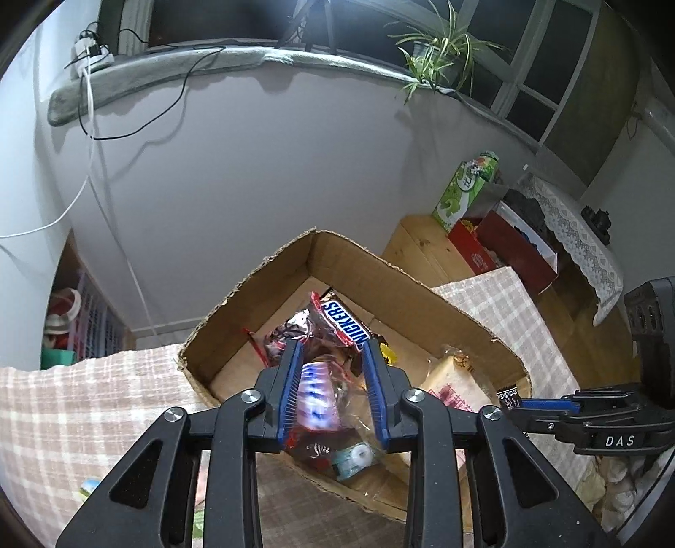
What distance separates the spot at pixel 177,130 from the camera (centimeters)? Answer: 35.7 cm
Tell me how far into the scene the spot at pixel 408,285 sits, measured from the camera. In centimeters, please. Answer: 22.3 cm
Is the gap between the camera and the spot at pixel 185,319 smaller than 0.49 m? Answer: no
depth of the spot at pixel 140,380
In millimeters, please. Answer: 162 mm
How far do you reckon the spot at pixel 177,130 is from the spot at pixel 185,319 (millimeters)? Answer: 642 mm
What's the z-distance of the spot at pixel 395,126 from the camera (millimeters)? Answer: 537 mm
